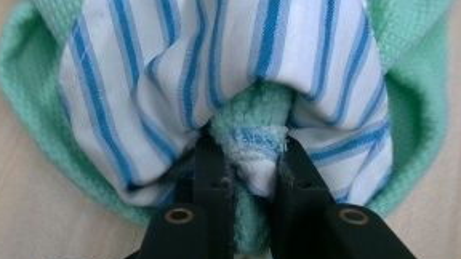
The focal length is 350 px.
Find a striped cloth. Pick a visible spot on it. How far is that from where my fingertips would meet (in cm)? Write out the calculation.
Where the fingertips would meet: at (246, 159), depth ≈ 11.2 cm
Striped cloth: at (205, 21), depth ≈ 7.9 cm
Ahead = object depth - fingertip depth = 7.9 - 11.2 = -3.3 cm
Right of the fingertips ≈ -1.2 cm
Down from the fingertips ≈ -3.3 cm
Distance = √(ahead² + right² + down²) = √((-3.3)² + (-1.2)² + (-3.3)²) = 4.8 cm
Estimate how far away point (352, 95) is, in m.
0.082
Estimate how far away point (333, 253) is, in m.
0.065
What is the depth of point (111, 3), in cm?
8.8
